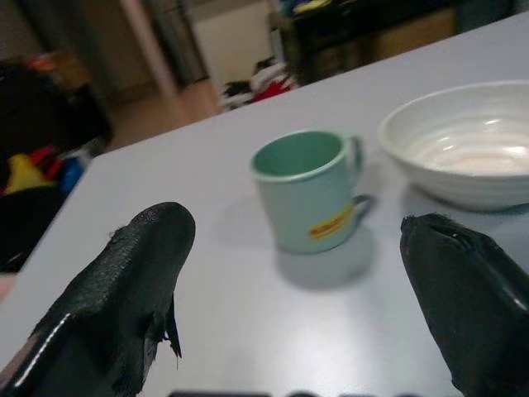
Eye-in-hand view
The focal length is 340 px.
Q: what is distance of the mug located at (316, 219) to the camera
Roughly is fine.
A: The depth is 26 cm.
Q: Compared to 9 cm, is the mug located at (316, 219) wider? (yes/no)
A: No.
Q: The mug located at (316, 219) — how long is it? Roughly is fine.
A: It measures roughly 11 cm.
